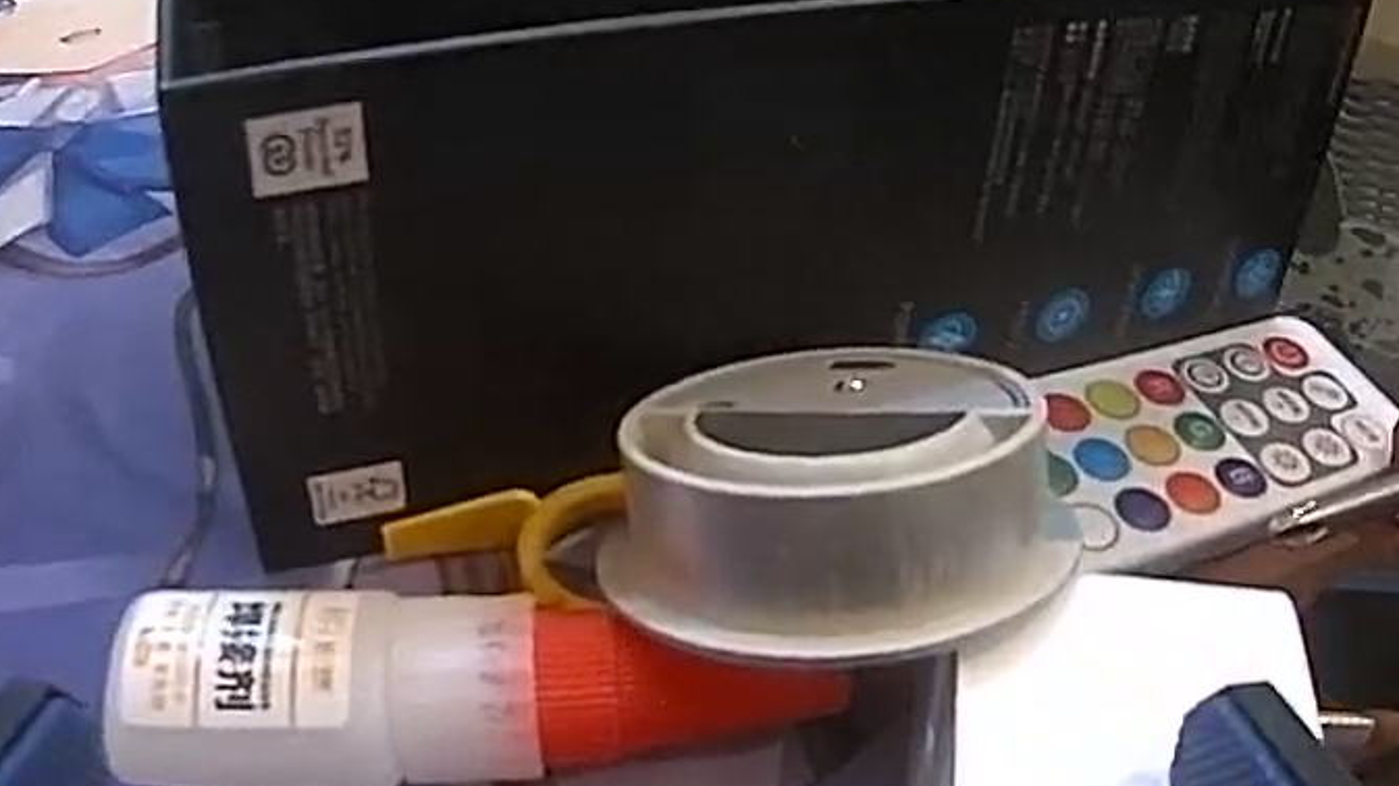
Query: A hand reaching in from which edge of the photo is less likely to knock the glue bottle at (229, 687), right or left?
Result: right
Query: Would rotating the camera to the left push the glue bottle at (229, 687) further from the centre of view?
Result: no
